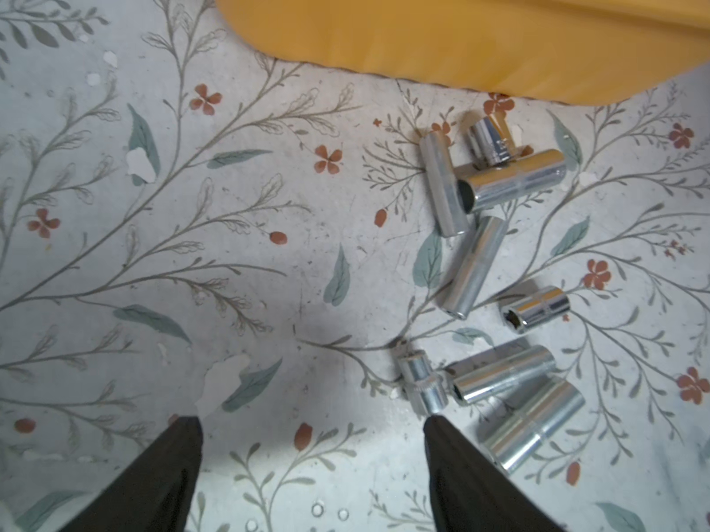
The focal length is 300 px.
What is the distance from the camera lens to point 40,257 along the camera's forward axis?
11.2 cm

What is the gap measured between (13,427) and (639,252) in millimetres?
298

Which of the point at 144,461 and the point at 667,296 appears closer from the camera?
the point at 144,461

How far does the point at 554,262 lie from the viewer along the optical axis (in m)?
0.160

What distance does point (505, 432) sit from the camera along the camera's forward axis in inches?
5.72

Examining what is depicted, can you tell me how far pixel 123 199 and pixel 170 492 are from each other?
0.359 feet

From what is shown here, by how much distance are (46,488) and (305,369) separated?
114mm

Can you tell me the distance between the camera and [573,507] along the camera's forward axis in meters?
0.153

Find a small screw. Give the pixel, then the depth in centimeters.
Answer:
(421, 385), 13.6 centimeters

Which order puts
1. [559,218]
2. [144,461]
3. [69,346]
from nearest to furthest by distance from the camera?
[144,461] < [69,346] < [559,218]

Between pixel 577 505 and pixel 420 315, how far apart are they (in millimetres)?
111

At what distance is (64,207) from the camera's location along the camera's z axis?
0.377 ft

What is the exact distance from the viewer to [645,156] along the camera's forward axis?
17.4 cm

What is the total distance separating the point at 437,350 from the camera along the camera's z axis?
146 mm

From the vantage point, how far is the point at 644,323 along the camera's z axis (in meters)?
0.168

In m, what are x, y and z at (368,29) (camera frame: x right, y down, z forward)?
(0.005, -0.085, 0.115)

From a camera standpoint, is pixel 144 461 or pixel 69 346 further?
pixel 69 346

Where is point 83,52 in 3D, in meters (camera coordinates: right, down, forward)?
(-0.122, -0.090, 0.120)
